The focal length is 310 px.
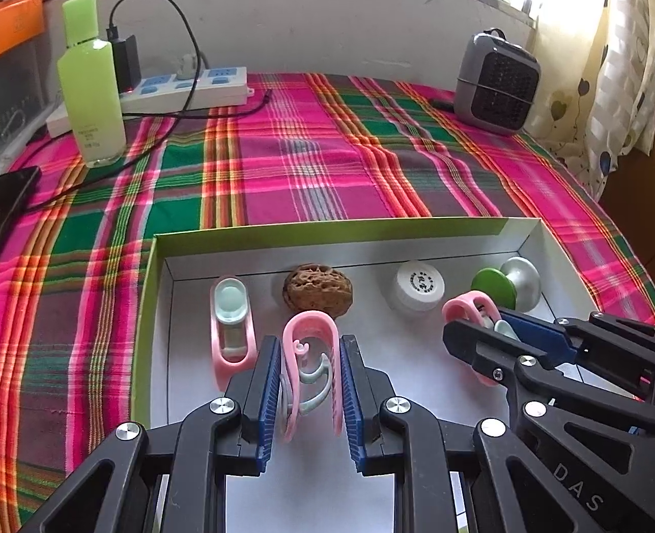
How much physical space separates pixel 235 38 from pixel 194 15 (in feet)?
0.270

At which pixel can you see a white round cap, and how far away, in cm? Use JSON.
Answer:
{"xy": [417, 291], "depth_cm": 14.9}

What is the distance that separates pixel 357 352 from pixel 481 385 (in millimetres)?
84

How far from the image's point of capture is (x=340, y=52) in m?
0.449

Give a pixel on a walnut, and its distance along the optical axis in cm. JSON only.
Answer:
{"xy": [318, 289], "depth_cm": 13.7}

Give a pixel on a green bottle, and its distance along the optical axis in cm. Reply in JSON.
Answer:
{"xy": [88, 87], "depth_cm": 16.0}

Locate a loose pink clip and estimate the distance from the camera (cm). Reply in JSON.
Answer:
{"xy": [231, 327], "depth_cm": 12.2}

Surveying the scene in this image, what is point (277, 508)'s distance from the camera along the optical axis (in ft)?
0.315

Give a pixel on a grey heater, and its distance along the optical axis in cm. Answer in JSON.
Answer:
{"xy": [496, 82], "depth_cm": 30.4}

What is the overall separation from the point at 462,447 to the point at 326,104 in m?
0.350

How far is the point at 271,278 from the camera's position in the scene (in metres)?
0.163

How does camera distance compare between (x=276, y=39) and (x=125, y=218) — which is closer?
(x=125, y=218)

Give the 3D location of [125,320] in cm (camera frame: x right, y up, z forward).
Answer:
(-10.4, -2.8, 13.7)

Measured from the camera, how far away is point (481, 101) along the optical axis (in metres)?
0.325

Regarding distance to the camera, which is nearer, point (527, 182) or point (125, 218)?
point (125, 218)

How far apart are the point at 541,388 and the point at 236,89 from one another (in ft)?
1.143

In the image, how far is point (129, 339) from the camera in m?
0.131

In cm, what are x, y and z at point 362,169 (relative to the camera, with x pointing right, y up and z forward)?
(2.8, 7.7, 24.2)

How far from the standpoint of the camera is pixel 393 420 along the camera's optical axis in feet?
0.244

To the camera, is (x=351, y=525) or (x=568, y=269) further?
(x=568, y=269)

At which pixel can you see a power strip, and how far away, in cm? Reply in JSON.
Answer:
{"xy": [185, 90], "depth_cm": 26.8}

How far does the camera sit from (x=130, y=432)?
0.060m

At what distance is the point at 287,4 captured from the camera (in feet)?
1.193
